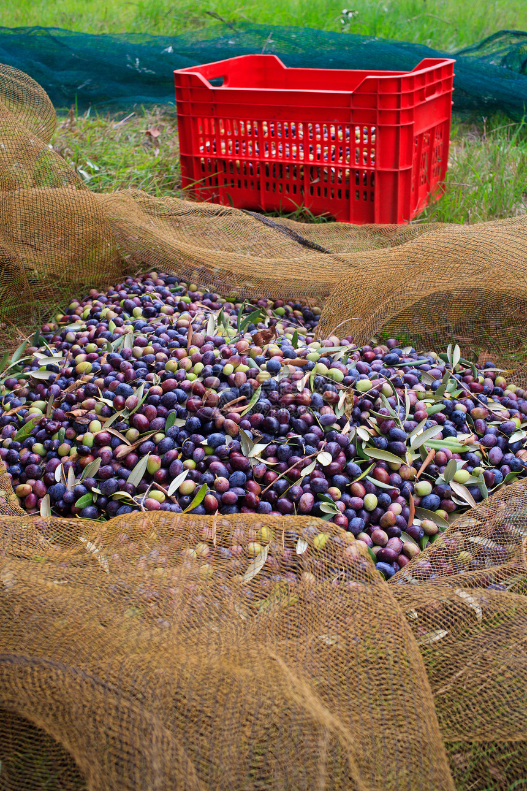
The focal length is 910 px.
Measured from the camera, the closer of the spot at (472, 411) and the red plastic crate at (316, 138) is the spot at (472, 411).
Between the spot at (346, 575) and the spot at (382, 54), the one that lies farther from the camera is the spot at (382, 54).
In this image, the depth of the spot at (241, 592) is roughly 1.07 m.
